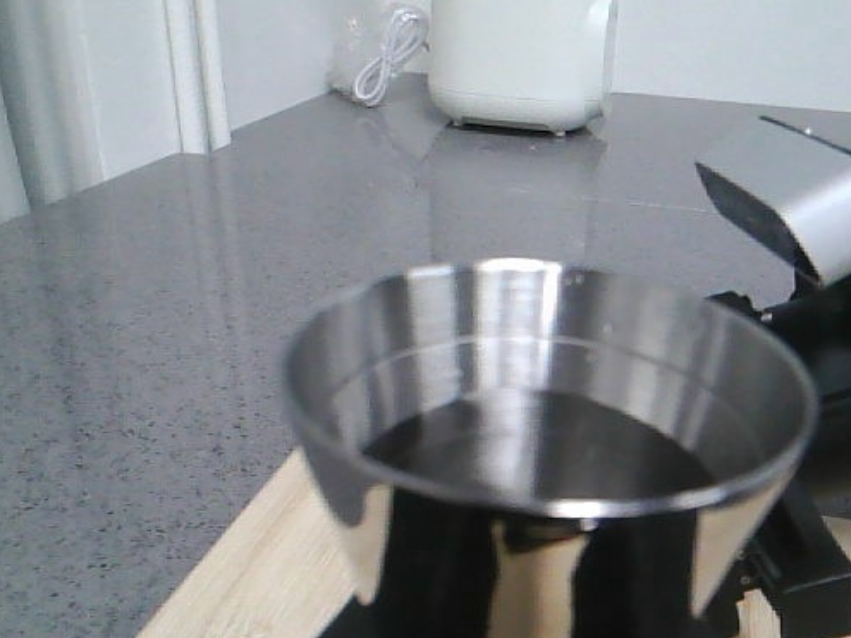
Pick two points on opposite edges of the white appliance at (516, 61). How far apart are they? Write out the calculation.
Physical size ≈ 19.7 cm
Opposite edges: (430, 61), (606, 61)
Size in the image = 606 - 430 = 176 px
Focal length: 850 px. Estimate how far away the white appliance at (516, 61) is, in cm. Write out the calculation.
Distance from the camera = focal length * physical size / size in the image = 850 * 19.7 / 176 = 95.1 cm
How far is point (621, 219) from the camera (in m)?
0.707
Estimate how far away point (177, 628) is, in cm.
25.0
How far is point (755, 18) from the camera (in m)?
1.193
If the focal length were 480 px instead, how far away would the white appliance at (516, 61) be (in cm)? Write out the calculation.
Distance from the camera = focal length * physical size / size in the image = 480 * 19.7 / 176 = 53.7 cm
